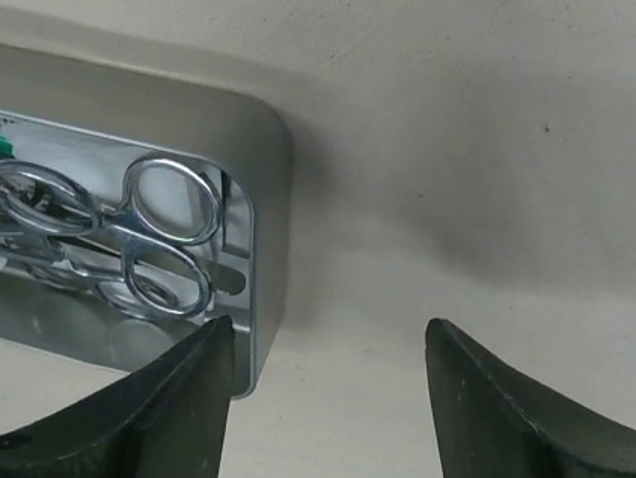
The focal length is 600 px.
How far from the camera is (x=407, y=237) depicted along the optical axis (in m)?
0.162

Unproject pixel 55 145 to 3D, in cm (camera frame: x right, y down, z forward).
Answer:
(-7.4, -2.6, 17.0)

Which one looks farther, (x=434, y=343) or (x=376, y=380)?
(x=376, y=380)

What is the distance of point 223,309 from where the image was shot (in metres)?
0.191

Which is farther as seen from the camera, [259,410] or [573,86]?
[259,410]

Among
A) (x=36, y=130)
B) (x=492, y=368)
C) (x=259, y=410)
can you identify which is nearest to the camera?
(x=492, y=368)

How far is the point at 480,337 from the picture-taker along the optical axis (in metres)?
0.179

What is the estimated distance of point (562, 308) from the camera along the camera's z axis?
0.166 m

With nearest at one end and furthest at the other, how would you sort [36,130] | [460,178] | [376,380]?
[460,178] → [36,130] → [376,380]

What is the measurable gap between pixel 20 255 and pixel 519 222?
0.161m

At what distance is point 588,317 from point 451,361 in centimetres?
7.0

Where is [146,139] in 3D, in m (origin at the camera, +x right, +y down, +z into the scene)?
(-0.039, -0.022, 0.136)

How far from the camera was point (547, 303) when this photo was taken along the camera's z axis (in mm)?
166

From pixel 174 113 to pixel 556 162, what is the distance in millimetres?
91

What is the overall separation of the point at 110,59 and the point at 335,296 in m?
0.091

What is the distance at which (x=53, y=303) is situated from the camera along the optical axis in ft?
0.688

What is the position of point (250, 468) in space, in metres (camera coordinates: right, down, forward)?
(-0.029, 0.101, 0.258)

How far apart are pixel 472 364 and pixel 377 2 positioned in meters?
0.078

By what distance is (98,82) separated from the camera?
0.498 ft

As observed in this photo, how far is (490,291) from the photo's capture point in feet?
0.549

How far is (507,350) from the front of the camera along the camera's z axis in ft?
0.593

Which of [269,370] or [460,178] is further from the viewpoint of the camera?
[269,370]

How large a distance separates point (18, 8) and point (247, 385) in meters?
0.119
